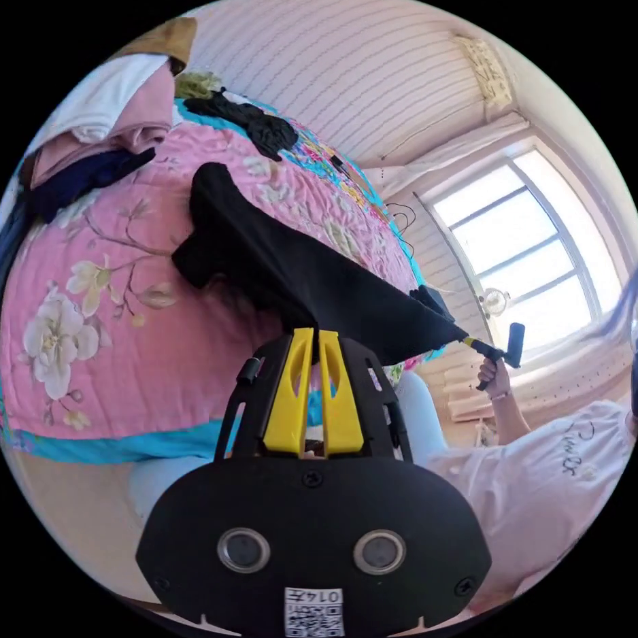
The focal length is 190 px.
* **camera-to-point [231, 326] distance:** 9.3 in
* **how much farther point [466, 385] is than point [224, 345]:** 39.4 in
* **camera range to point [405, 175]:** 58.3 in
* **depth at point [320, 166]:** 30.1 in
